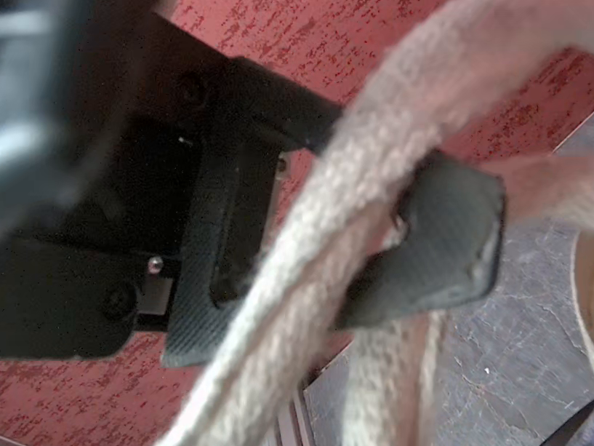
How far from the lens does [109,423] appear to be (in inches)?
27.48

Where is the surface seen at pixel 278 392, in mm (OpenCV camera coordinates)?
(-2, 24, 79)

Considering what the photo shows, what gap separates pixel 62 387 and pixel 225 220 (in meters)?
0.634

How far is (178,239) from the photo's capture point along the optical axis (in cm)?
12.3

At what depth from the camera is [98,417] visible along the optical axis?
0.691 meters

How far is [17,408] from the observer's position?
0.659m

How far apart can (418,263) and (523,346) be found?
1.493 ft

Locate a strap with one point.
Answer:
(435,61)

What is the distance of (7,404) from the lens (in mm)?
654

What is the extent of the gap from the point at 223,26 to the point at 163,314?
0.414 metres

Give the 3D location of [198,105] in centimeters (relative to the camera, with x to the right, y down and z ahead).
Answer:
(-2.2, -2.6, 11.9)

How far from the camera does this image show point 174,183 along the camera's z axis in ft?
0.404

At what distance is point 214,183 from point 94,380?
62.1cm

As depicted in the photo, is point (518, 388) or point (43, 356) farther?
point (518, 388)

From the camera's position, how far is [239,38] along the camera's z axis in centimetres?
49.2

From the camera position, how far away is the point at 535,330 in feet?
1.513

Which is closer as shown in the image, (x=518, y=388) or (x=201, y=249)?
(x=201, y=249)
